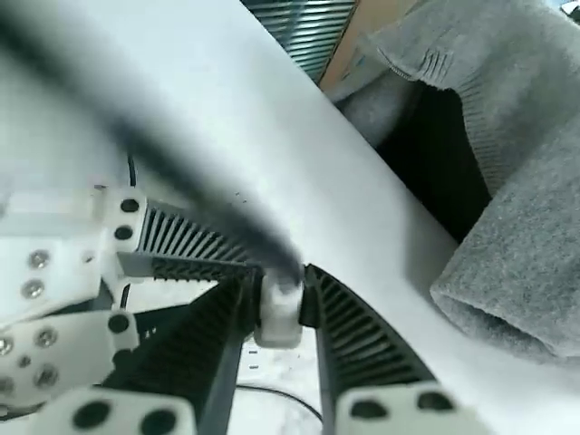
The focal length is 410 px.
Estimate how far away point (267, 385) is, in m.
0.338
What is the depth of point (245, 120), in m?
0.498
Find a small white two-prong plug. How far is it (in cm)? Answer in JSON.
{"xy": [278, 317], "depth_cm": 12.2}
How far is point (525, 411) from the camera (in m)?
0.427
